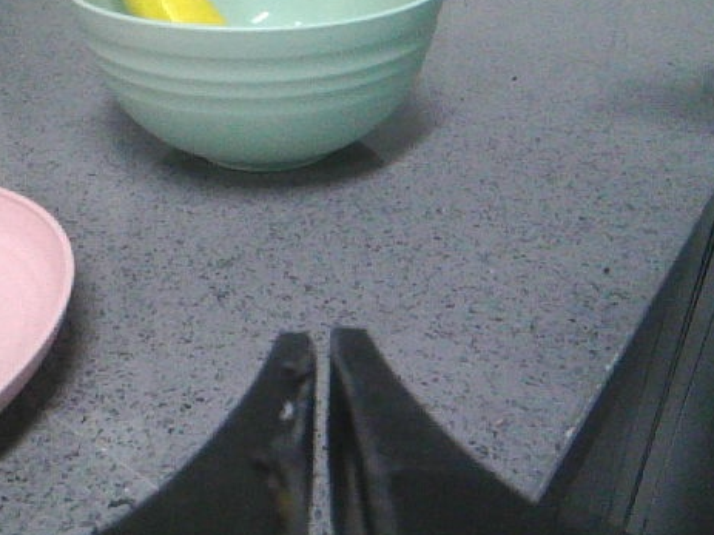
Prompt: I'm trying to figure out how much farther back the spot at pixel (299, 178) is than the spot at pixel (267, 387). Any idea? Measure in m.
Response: 0.305 metres

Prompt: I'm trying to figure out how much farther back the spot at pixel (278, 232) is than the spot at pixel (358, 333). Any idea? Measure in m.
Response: 0.245 metres

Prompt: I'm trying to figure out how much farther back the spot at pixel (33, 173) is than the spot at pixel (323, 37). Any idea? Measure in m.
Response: 0.086 metres

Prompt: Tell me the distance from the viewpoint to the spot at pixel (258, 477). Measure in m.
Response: 0.074 metres

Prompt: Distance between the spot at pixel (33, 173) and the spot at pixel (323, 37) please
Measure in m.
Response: 0.185 metres

